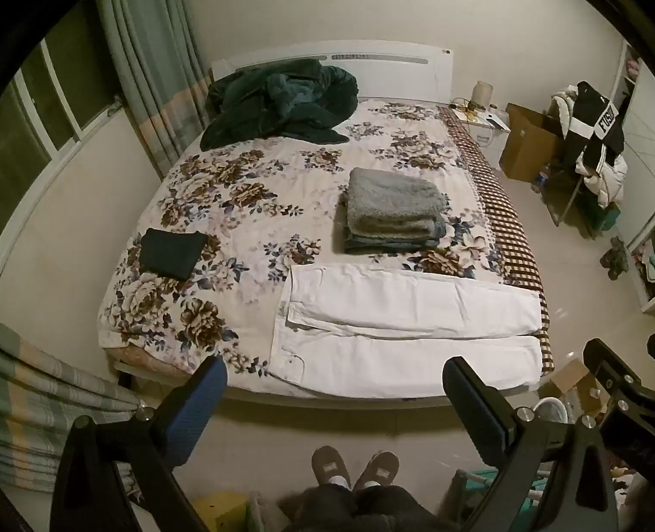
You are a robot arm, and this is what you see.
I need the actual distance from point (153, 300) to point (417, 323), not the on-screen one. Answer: about 0.922 m
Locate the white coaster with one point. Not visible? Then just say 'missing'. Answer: missing
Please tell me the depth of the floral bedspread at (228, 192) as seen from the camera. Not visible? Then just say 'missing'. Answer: about 1.112 m
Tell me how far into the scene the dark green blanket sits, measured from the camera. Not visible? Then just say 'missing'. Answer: about 1.221 m
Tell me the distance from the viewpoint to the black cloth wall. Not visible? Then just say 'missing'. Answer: missing
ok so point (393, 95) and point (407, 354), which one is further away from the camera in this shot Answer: point (393, 95)
